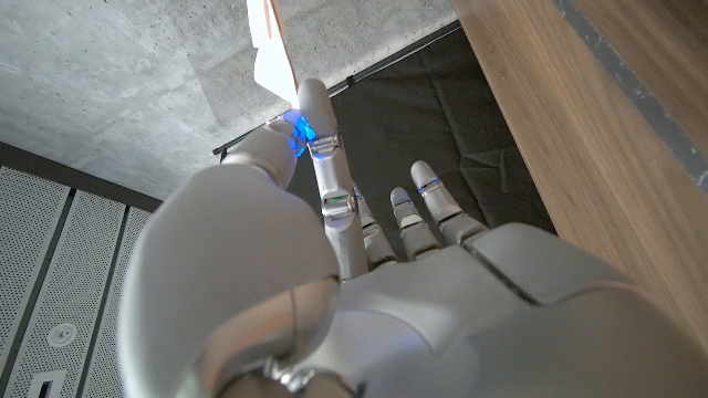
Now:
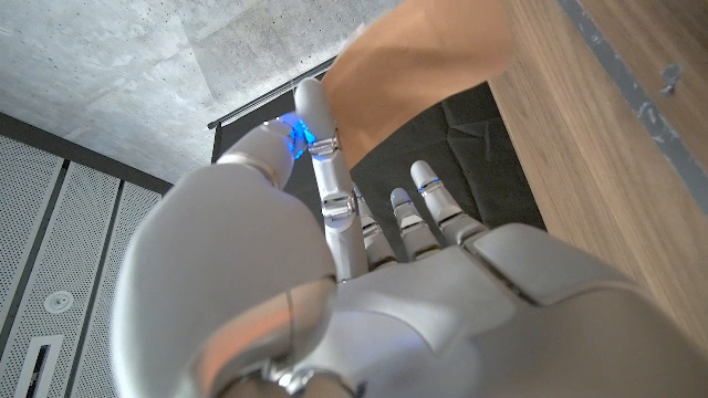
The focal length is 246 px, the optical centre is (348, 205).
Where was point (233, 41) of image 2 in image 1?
[239, 71]
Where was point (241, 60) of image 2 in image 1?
[247, 88]
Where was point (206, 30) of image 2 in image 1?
[212, 61]
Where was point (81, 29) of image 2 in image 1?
[88, 65]
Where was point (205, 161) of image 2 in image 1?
hidden
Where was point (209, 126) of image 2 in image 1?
[215, 152]
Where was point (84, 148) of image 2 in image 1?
[91, 176]
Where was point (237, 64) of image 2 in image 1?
[242, 92]
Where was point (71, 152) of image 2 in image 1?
[77, 180]
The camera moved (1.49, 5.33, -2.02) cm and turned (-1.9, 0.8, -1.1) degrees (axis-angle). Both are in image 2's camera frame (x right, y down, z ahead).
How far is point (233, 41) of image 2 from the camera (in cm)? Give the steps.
Match in image 1: (239, 71)
Lens distortion: small, but non-square pixels can throw off triangulation
Depth by eye ≈ 75.4 cm
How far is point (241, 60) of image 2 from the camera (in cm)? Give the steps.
Match in image 1: (247, 88)
Lens distortion: small, but non-square pixels can throw off triangulation
Depth by eye ≈ 80.6 cm
